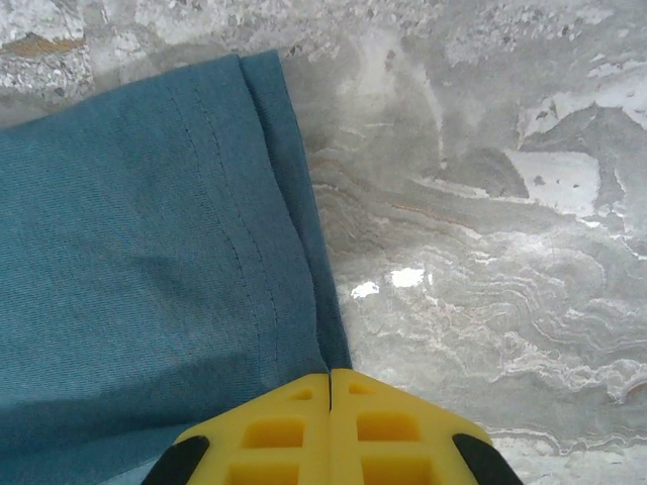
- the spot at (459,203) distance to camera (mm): 125
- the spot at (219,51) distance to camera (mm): 104
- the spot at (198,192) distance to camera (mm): 104
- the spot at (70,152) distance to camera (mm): 98
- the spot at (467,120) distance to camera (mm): 116
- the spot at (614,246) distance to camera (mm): 134
